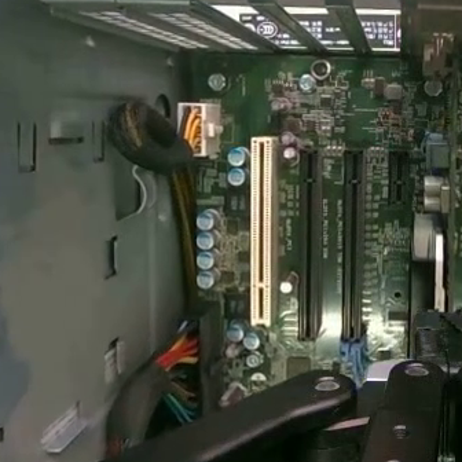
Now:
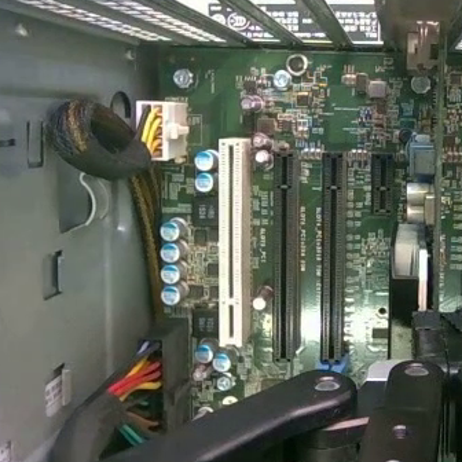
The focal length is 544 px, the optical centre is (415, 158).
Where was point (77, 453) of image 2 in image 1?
[131, 415]
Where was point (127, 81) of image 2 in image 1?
[167, 85]
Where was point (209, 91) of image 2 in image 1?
[240, 93]
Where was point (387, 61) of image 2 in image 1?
[402, 66]
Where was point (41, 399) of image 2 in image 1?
[101, 367]
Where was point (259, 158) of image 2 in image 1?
[286, 155]
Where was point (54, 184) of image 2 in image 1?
[112, 177]
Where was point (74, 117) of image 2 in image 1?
[131, 117]
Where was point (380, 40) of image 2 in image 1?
[396, 47]
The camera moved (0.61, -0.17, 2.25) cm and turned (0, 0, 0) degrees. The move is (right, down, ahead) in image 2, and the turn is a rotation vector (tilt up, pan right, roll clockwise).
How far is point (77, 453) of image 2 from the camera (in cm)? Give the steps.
Same point in image 1: (131, 415)
Lens distortion: too large to triangulate
Estimated depth ≈ 17.1 cm
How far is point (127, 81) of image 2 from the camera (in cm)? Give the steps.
Same point in image 1: (167, 85)
Lens distortion: small
Corrected for the turn = (167, 85) rotated by (0, 0, 0) degrees = (167, 85)
Disparity in x = 167 − 127 = 40 px
Pixels from centre = 167 − 415 = -248 px
Depth = (focal length × move right − pixels from centre × move ahead) / disparity = (544 × 0.61 − (-248) × 2.25) / 40 = (331.84 − (-558)) / 40 = 889.84 / 40 = 22.2 cm
